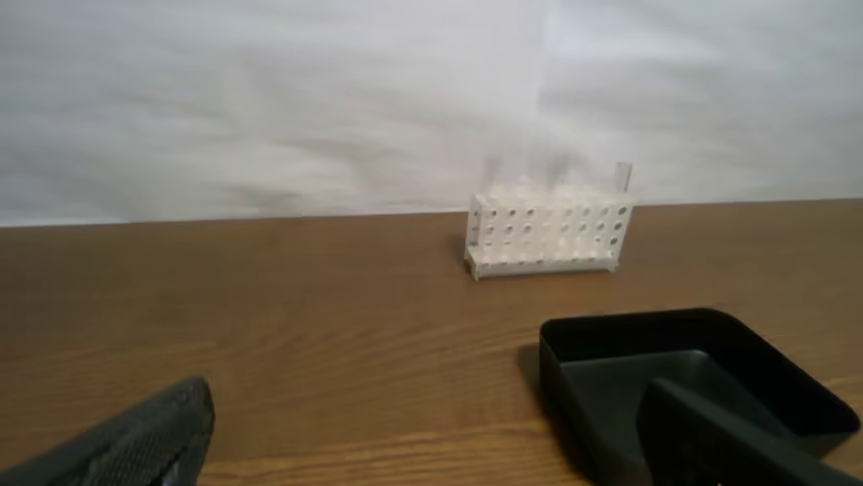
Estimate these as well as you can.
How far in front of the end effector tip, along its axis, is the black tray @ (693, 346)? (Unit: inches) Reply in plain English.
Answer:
Only counting the approach direction, the black tray @ (693, 346) is forward of the fingertip plane by 9.7in.
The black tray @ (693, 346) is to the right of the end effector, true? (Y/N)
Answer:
Y
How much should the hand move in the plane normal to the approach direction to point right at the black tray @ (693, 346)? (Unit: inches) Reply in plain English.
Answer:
To center the black tray @ (693, 346) on the tool axis, the gripper moves 9.4in to the right and 7.2in down.
